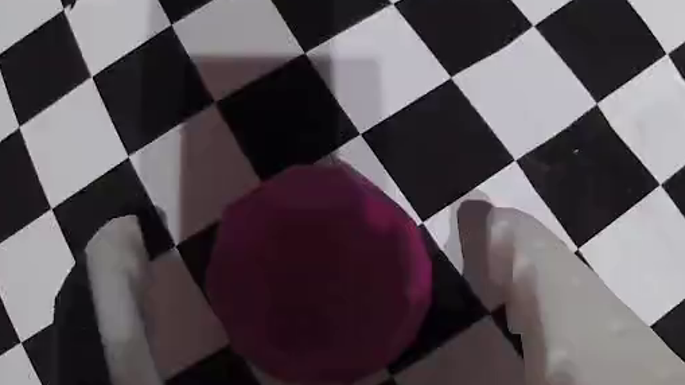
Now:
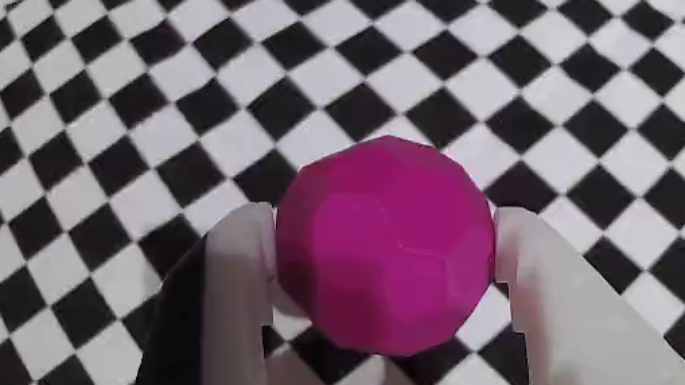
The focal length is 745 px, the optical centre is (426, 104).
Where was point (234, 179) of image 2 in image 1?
[400, 6]
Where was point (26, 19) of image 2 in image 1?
out of view
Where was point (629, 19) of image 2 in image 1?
out of view
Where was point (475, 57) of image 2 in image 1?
out of view
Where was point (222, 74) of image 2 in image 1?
out of view
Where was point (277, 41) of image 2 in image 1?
out of view
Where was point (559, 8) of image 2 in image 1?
out of view
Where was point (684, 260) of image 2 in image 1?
out of view
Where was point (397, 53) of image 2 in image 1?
out of view
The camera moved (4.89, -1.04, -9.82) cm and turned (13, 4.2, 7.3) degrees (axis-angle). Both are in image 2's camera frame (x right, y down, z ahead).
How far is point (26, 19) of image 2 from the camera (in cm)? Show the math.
Same point in image 1: out of view, so can't triangulate
Depth ≈ 28.5 cm
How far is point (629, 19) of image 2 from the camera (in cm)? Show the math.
Same point in image 1: out of view, so can't triangulate
Depth ≈ 29.6 cm
